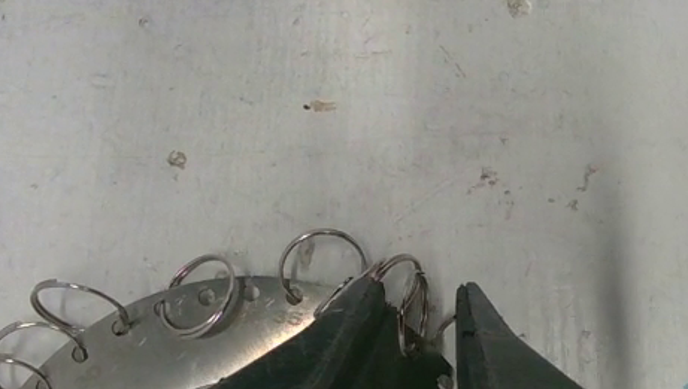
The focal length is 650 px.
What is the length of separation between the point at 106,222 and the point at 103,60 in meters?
0.048

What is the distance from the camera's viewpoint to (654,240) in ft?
0.563

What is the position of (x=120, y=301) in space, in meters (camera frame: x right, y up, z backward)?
(-0.059, -0.029, -0.181)

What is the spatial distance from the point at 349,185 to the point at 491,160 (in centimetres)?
4.1

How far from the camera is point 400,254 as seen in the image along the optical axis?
177 millimetres

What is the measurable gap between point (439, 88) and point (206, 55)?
6.8cm

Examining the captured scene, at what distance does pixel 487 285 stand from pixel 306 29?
0.092 metres

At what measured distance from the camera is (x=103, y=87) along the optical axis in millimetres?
197

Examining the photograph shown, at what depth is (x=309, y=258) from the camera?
0.588 ft

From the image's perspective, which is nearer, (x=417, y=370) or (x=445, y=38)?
(x=417, y=370)

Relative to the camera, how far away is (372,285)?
5.45 inches

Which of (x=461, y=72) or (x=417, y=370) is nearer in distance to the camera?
(x=417, y=370)

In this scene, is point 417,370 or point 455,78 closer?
point 417,370

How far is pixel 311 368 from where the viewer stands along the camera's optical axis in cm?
9.2

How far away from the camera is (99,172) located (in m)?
0.190

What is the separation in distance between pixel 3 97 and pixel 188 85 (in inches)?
2.03

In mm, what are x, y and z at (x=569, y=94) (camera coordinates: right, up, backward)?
(66, 30, -184)

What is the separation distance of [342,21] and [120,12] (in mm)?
65

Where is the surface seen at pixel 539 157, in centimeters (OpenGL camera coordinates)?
(5.6, 1.1, -18.0)

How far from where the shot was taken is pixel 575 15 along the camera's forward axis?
190mm

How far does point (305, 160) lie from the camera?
0.186m
